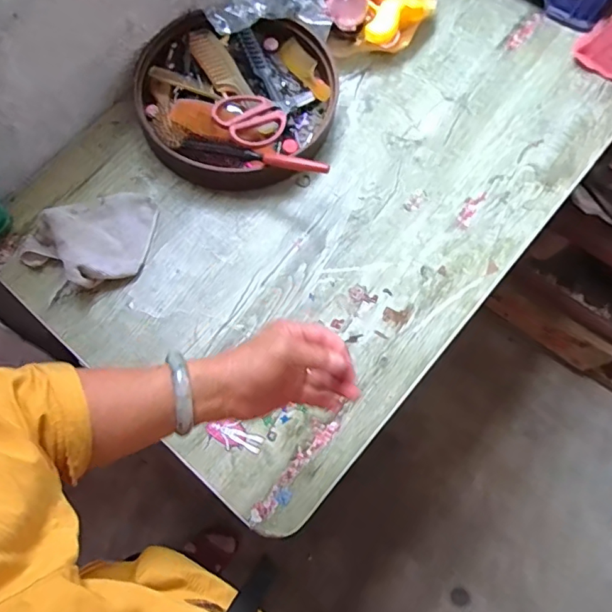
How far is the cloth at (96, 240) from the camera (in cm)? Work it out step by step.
Edge pixels: (18, 257), (155, 227)
Physical size ≈ 19.3 cm
Size in pixels = √((155 - 18)² + (257 - 227)²) = 140 px
Focal length ≈ 500 px
Distance from the camera = focal length · physical size / size in pixels = 500 · 19.3 / 140 = 68.9 cm
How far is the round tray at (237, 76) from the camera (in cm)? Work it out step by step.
Edge pixels: (133, 99), (337, 99)
Physical size ≈ 30.7 cm
Size in pixels = 337 - 133 = 204 px
Distance from the camera = focal length · physical size / size in pixels = 500 · 30.7 / 204 = 75.2 cm
